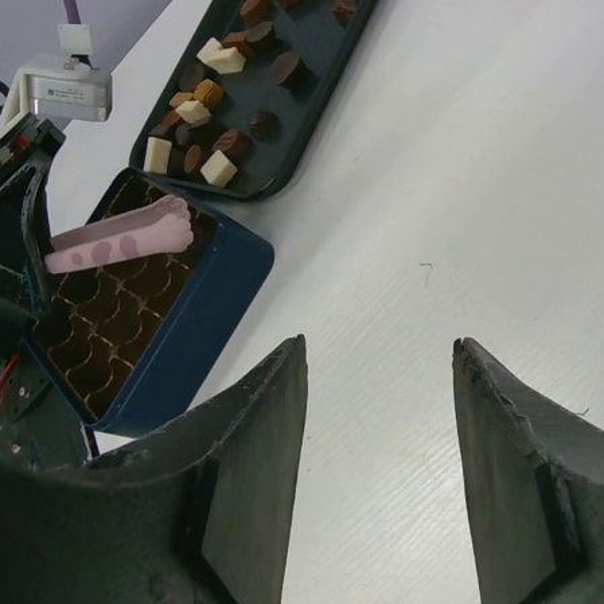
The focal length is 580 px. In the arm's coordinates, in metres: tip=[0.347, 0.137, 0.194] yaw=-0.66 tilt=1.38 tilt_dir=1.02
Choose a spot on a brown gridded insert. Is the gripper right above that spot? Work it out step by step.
Brown gridded insert: at (92, 335)
Going straight down, the gripper lands at: (560, 459)
Gap right in the picture ≈ -0.353 m
Gap up in the picture ≈ 0.119 m
Picture right, in the arm's axes = (cos(yaw), sin(yaw)) = (cos(-0.66), sin(-0.66)) = (0.790, -0.613)
Picture up, in the arm's axes = (-sin(yaw), cos(yaw)) = (0.613, 0.790)
Move = gap right × picture right + gap up × picture up = -0.353 × (0.790, -0.613) + 0.119 × (0.613, 0.790) = (-0.206, 0.310) m
Goal = tip + move = (0.347, 0.137) + (-0.206, 0.310) = (0.141, 0.447) m
Length of the move = √((-0.206)² + 0.310²) = 0.372 m
Lined up (within 0.02 m)? 0.372 ≥ 0.02, so no
